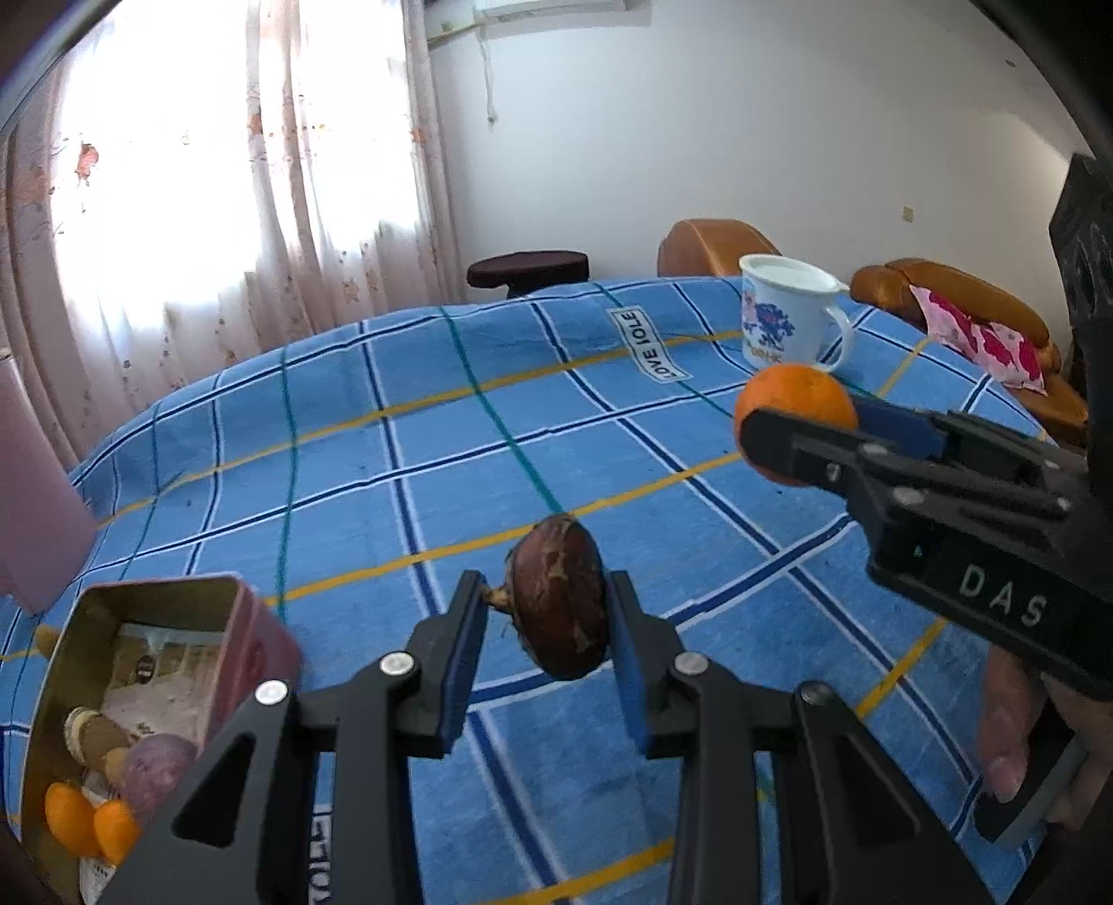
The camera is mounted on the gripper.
Q: How wide must the gripper open to fit around the dark brown wrinkled round fruit at pixel (561,599)?
A: roughly 3.6 centimeters
Q: I'm trying to tell which is farther from the camera, the open pink metal tin at pixel (230,627) or the dark brown wrinkled round fruit at pixel (561,599).
A: The open pink metal tin is farther.
Q: If I'm looking through this camera, how far away is the blue plaid tablecloth at pixel (390,446)?
A: 28.8 centimeters or so.
